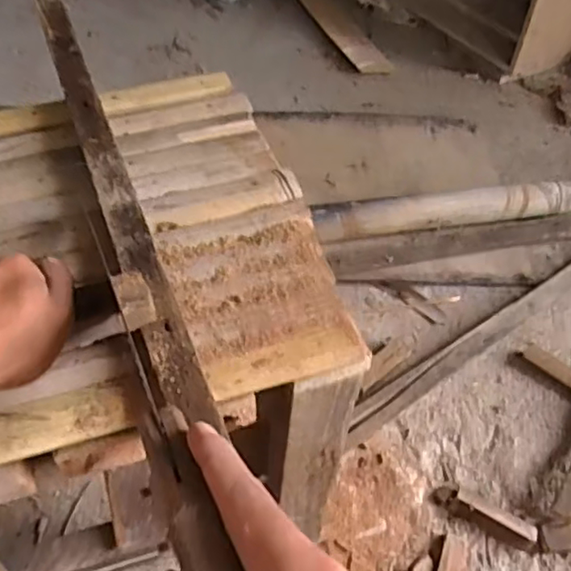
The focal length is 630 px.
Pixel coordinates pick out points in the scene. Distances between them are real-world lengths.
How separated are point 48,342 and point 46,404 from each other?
0.219 feet

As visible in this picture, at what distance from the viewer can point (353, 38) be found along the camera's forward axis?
4.973ft

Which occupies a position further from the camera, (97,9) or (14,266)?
(97,9)

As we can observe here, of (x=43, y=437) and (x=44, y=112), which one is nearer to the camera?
(x=43, y=437)

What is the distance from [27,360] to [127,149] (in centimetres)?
28.0

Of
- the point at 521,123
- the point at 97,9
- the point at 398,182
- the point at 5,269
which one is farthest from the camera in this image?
the point at 97,9

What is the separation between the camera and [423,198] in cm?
105.2

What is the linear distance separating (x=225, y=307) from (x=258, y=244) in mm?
68

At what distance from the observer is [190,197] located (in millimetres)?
546

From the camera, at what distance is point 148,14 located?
158.9 centimetres

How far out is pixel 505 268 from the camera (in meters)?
1.03

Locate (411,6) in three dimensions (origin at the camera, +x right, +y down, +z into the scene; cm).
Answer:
(32.1, -70.8, 160.1)

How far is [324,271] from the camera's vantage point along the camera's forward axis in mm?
496

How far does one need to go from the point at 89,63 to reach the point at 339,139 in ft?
1.97

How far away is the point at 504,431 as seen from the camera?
85.7 cm

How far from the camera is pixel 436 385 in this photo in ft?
2.91

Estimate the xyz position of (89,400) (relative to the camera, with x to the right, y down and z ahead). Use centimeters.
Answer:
(-12.9, 7.6, 41.6)

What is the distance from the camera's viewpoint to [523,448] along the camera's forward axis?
2.765 feet

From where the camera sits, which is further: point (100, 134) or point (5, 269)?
point (100, 134)

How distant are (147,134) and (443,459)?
56.4 cm

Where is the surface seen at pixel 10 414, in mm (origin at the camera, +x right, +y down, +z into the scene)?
(-176, 82, 405)

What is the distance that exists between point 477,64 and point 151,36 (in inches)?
30.67

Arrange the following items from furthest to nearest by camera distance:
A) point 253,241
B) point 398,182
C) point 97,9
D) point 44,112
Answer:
point 97,9
point 398,182
point 44,112
point 253,241
